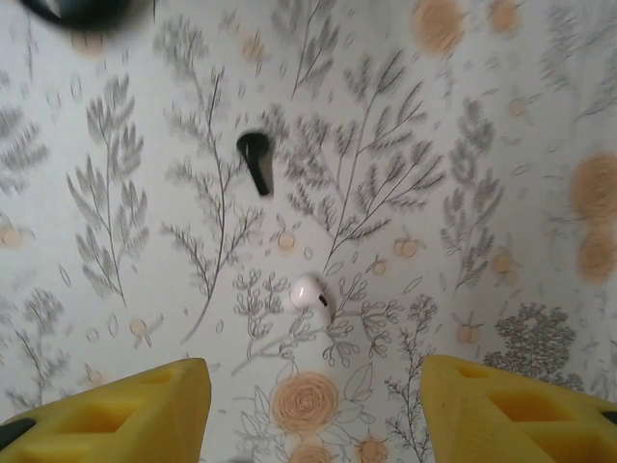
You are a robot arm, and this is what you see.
From the look of it, the tabletop near (482, 193) is 215mm from the camera.
Given pixel (546, 376) and the earbud near (310, 292), the farther one from the lens is pixel (546, 376).
From the look of it, pixel (580, 56) is 212mm from the camera.
Relative to the camera, pixel (420, 205) sits at a depth of 210mm.
Pixel (525, 295) has a depth from the camera of 230mm.
Of pixel (277, 56) and pixel (576, 275), the camera is farther from pixel (576, 275).
